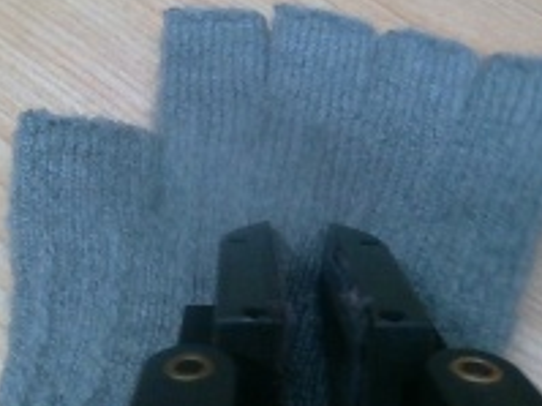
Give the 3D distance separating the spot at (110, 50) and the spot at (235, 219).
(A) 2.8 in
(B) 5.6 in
(A) 2.8 in
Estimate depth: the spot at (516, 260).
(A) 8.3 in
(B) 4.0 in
(B) 4.0 in
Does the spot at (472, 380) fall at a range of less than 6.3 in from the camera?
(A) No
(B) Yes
(B) Yes
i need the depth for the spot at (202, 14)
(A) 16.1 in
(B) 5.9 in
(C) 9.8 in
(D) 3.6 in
(B) 5.9 in
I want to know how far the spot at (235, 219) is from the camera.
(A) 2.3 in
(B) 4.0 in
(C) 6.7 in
(B) 4.0 in
